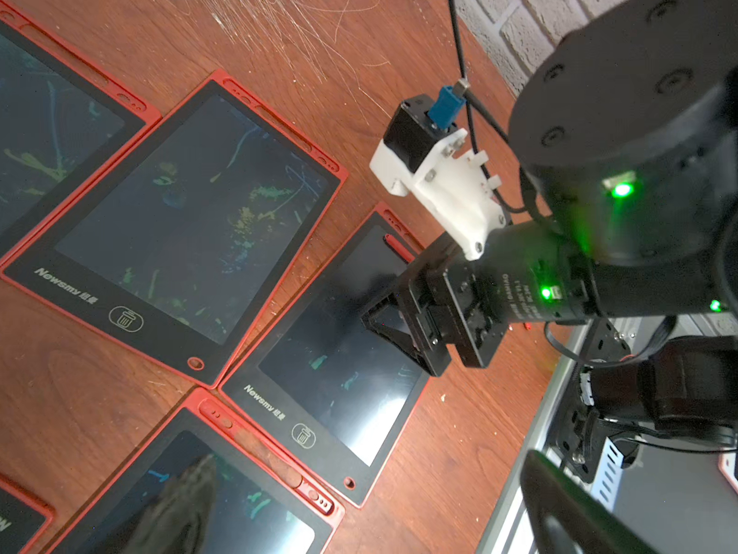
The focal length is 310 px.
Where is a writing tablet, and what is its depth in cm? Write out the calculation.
Pixel: (324, 385)
Opposite edges: (298, 296), (417, 399)
Size in pixels = √((417 - 298)² + (399 - 296)²) = 157 px
Actual size ≈ 13.9 cm
Depth = focal length · actual size / size in pixels = 310 · 13.9 / 157 = 27.4 cm
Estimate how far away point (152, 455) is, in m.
0.200
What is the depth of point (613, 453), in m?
0.378
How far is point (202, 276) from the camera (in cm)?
23.5
